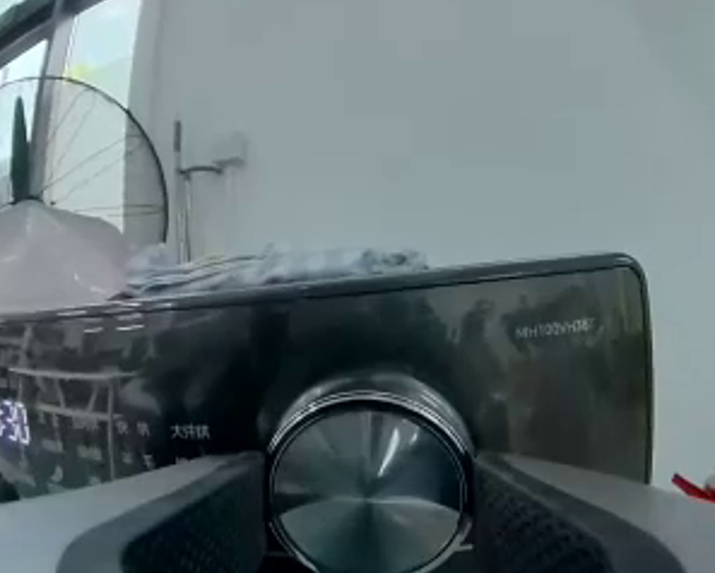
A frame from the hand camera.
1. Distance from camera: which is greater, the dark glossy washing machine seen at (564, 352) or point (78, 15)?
point (78, 15)
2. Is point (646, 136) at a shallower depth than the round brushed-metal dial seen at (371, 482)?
nope
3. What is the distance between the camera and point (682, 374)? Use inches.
30 inches
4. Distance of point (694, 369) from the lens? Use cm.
76 centimetres
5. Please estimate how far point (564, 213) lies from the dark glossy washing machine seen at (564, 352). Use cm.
84 centimetres
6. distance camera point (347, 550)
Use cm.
9 centimetres
